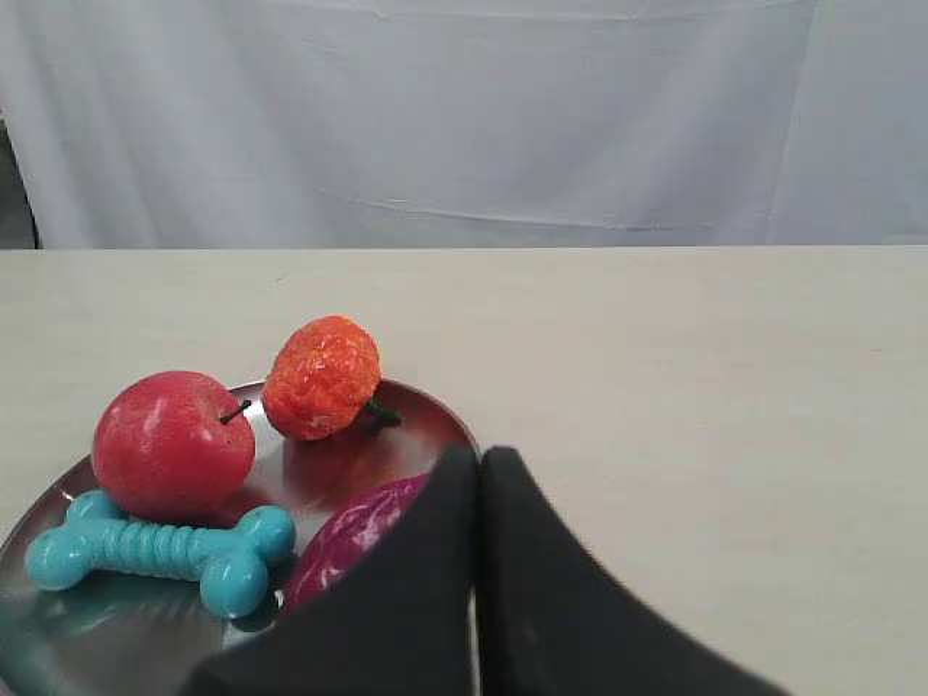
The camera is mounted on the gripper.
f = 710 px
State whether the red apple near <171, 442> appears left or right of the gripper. left
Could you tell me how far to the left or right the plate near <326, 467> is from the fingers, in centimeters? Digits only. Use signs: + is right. -8.1
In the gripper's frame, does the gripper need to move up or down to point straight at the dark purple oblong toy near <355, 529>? down
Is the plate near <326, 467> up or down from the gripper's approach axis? down
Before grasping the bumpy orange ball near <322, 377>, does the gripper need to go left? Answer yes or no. Yes
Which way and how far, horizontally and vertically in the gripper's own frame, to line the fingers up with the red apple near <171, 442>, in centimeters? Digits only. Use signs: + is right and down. -15.1, 11.9
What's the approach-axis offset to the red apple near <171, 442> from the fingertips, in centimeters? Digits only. 23.1
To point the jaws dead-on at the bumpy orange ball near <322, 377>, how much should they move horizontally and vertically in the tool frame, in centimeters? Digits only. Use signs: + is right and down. -8.1, 10.8
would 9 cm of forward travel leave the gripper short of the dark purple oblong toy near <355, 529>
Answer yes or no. Yes
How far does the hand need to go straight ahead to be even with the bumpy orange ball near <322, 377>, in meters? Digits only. 0.286
